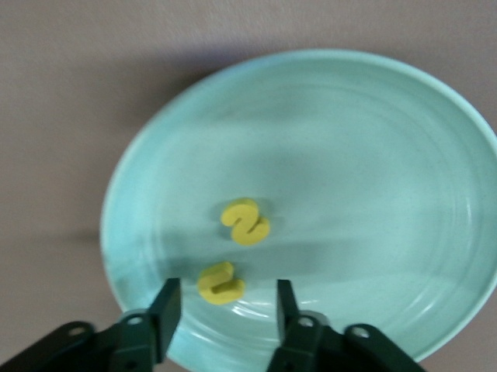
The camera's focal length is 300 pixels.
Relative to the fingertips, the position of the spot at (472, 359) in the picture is lower.
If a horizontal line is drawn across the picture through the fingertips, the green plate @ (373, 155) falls above it.
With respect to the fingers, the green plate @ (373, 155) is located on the right.
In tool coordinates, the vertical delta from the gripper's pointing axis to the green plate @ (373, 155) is 7.7 centimetres up.
